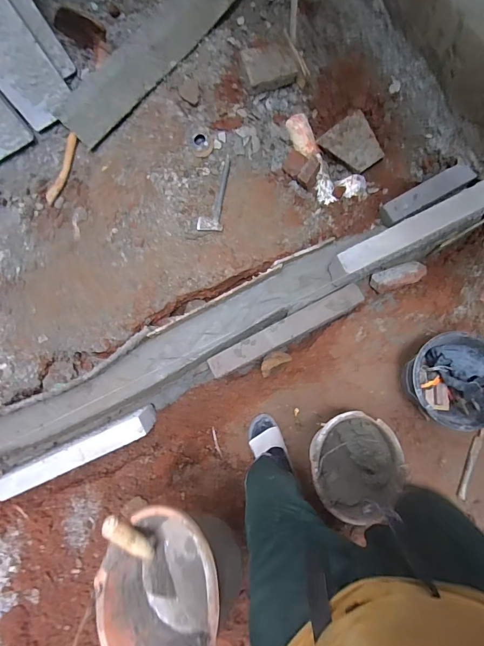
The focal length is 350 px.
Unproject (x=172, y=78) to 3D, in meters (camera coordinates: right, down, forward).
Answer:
(-0.262, -0.920, 1.327)

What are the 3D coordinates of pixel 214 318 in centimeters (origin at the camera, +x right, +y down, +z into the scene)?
(-10.4, -1.5, 131.4)

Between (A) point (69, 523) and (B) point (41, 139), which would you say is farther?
(B) point (41, 139)

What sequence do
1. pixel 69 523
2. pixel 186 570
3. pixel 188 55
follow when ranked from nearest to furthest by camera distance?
1. pixel 186 570
2. pixel 69 523
3. pixel 188 55

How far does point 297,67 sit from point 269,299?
0.925m

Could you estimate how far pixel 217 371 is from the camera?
123.8 centimetres

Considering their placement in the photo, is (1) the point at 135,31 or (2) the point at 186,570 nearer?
(2) the point at 186,570

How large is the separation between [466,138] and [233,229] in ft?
2.749

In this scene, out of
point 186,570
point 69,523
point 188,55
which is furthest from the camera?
point 188,55

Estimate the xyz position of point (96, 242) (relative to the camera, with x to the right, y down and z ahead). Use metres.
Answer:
(-0.553, -0.305, 1.338)

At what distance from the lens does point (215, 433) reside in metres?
1.233

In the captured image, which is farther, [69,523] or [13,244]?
[13,244]

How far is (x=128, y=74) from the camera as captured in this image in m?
1.327

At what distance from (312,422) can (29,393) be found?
3.436 ft

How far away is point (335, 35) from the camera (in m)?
1.366

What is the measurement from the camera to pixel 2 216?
1.374m

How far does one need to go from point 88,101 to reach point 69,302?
2.480ft

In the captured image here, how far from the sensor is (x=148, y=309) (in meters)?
1.300

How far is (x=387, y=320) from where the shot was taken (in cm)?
122.6

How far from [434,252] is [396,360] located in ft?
1.423

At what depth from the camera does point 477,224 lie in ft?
4.107

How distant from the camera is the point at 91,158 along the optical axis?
1329 millimetres

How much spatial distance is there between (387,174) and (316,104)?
0.412m
